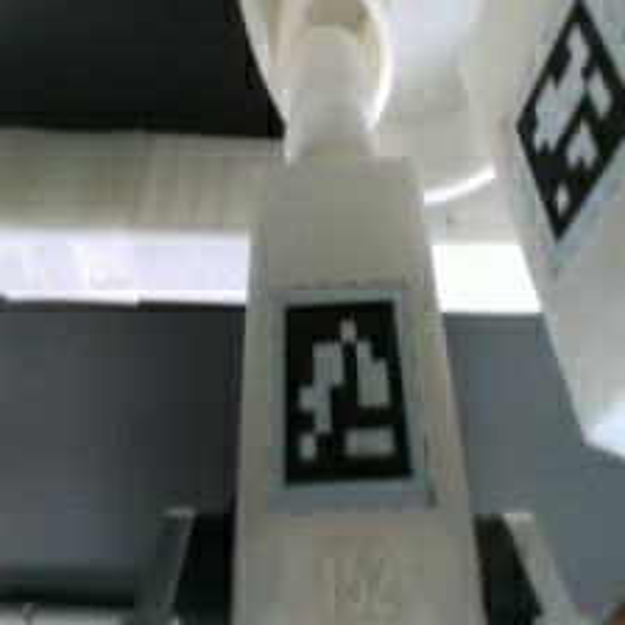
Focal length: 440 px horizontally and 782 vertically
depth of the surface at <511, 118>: 10.4 centimetres
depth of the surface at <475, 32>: 11.7 centimetres
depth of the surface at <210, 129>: 17.1 centimetres
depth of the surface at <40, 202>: 15.7 centimetres
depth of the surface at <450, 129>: 14.8 centimetres
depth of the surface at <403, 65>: 14.7 centimetres
